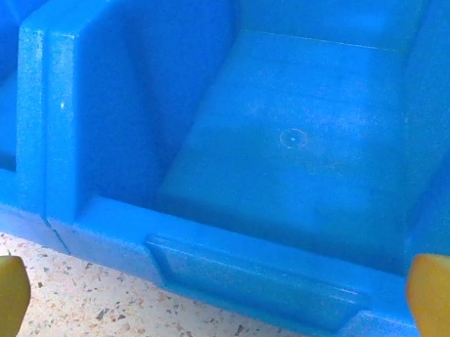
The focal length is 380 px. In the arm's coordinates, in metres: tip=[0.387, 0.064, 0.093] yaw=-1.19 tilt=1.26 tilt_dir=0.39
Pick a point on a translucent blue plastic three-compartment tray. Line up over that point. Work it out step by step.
Translucent blue plastic three-compartment tray: at (241, 101)
Where the gripper would land: below the picture
Offset right in the picture ≈ 0.016 m
Offset up in the picture ≈ 0.155 m
Picture right, in the arm's axes = (cos(yaw), sin(yaw)) = (cos(-1.19), sin(-1.19)) = (0.372, -0.928)
Picture up, in the arm's axes = (-sin(yaw), cos(yaw)) = (0.928, 0.372)
Move = offset right * picture right + offset up * picture up = 0.016 * (0.372, -0.928) + 0.155 * (0.928, 0.372) = (0.150, 0.043) m
New position = tip + move = (0.387, 0.064) + (0.150, 0.043) = (0.537, 0.107) m
Length of the move = sqrt(0.150^2 + 0.043^2) = 0.156 m
Lined up already (within 0.02 m)? 0.156 >= 0.02, so no
